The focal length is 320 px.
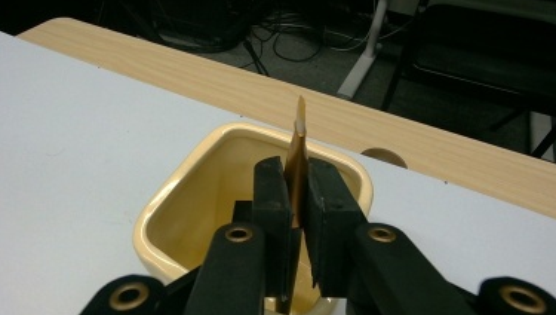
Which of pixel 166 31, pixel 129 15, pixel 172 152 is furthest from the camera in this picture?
pixel 166 31

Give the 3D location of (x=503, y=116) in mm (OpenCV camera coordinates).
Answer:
(943, -170, 1385)

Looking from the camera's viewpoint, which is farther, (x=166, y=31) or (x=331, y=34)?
(x=331, y=34)

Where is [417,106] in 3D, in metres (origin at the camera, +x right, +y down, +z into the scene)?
(0.596, -0.219, 1.409)

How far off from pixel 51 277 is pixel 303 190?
8.42 inches

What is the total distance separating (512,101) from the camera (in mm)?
831

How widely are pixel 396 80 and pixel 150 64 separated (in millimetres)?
753

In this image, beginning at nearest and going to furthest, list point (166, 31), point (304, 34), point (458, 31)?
point (458, 31) → point (166, 31) → point (304, 34)

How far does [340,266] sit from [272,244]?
0.70 inches

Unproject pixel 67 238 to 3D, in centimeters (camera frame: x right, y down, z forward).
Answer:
(-15.9, 6.1, 23.4)

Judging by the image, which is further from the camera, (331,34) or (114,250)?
(331,34)

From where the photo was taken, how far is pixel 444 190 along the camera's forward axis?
27.8cm

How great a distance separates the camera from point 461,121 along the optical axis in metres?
1.360

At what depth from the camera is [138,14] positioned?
4.466 ft

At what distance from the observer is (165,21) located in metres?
1.562

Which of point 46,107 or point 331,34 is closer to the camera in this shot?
point 46,107

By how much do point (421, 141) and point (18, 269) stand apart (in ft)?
1.230

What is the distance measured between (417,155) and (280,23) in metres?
1.678

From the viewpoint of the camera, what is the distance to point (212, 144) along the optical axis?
0.154 meters

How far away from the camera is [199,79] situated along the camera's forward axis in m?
0.411

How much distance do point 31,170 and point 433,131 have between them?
0.403 m

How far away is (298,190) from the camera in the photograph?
10.0 centimetres

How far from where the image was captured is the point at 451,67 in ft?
2.769
